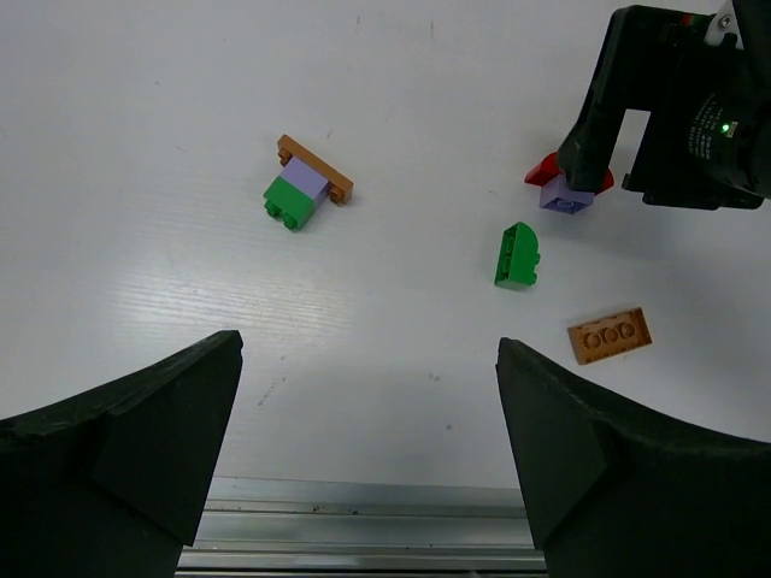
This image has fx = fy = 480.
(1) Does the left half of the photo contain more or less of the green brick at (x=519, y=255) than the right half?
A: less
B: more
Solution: A
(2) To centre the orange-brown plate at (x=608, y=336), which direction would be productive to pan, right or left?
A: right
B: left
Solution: A
